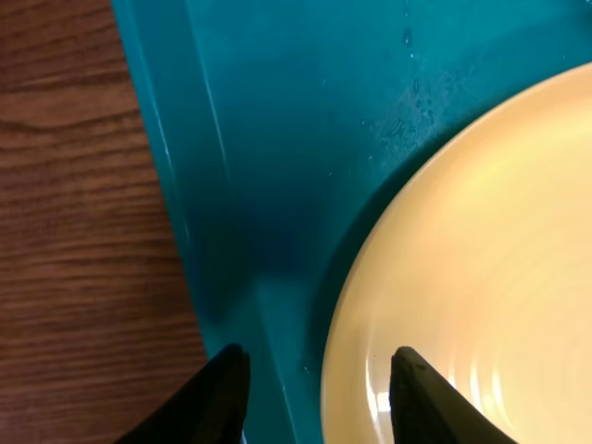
Where along the depth axis is the turquoise tray at (x=283, y=148), counting from the camera? Tell me briefly. Answer: Roughly 4.9 inches.
Taking the yellow-green plate at (x=540, y=271) as the reference, how far behind it is the surface at (x=94, y=352) in depth? Tell me briefly. Answer: Around 0.9 inches, I think.
If I'm looking through this camera, how far away is the surface at (x=480, y=304)? Tell me briefly. Answer: 4.7 inches or so.
